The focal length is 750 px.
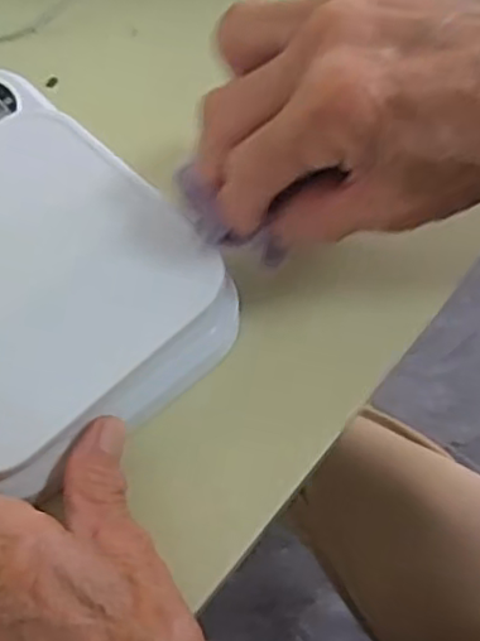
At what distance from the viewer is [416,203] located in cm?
26.4

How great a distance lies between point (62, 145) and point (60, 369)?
0.102m

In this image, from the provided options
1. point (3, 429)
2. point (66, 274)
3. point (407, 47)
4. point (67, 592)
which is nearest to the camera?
point (67, 592)

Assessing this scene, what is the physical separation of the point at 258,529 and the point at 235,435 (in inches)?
1.65

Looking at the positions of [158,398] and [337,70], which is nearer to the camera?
[337,70]

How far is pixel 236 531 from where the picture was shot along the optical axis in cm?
29.4

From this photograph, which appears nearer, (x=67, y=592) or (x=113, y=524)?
(x=67, y=592)

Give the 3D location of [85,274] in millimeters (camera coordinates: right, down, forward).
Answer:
(-64, -18, 310)

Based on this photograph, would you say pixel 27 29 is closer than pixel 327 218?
No

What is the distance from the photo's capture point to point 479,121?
24.3 cm

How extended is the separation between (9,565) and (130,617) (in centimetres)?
4.2

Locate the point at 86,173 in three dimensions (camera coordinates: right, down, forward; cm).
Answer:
(-6.6, -6.1, 33.0)

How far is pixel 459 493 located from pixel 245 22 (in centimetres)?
40.8

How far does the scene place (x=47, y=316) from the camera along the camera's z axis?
0.304 m

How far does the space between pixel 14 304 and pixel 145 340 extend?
5.6 centimetres

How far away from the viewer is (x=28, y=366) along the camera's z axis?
11.64 inches

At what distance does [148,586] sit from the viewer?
23.7 cm

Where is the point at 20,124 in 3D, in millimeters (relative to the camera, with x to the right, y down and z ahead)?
(-97, -84, 341)

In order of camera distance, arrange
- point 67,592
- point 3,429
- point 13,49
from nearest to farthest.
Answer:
point 67,592, point 3,429, point 13,49

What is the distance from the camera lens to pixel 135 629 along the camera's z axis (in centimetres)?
22.3

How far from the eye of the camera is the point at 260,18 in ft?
0.914

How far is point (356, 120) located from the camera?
239 millimetres
